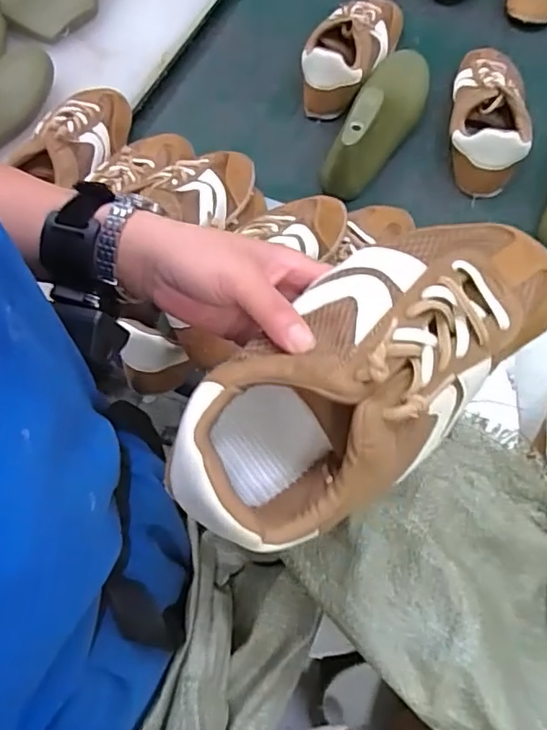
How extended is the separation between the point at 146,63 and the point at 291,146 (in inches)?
8.99

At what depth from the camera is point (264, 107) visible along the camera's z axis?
2.617 ft

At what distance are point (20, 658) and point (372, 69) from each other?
82.2 cm

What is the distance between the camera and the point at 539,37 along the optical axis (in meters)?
0.90

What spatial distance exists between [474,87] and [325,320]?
0.61 m

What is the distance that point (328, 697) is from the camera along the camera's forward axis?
51.4 centimetres

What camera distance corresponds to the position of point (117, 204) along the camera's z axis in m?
0.33

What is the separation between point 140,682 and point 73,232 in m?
0.29

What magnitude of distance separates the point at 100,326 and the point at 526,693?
1.193 feet

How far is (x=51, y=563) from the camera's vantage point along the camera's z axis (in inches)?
8.34

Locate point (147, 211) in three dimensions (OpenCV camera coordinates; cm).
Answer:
(-7.4, -9.0, 32.6)

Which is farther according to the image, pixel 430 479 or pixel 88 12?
pixel 88 12

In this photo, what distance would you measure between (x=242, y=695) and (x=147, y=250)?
35.4 cm

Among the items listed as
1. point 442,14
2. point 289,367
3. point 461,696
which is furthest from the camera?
point 442,14

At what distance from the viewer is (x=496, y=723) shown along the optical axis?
369 mm

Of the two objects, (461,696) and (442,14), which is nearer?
(461,696)

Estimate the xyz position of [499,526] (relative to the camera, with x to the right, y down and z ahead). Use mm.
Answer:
(158, 114, 429)

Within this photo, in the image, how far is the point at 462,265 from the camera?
312 millimetres

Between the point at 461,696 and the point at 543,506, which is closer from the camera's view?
the point at 461,696

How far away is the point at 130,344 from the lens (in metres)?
0.50

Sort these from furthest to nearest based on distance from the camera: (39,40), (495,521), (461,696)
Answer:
(39,40)
(495,521)
(461,696)

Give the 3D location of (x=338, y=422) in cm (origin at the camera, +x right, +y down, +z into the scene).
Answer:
(3.2, 2.9, 30.1)

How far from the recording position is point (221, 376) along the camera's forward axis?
0.29 m
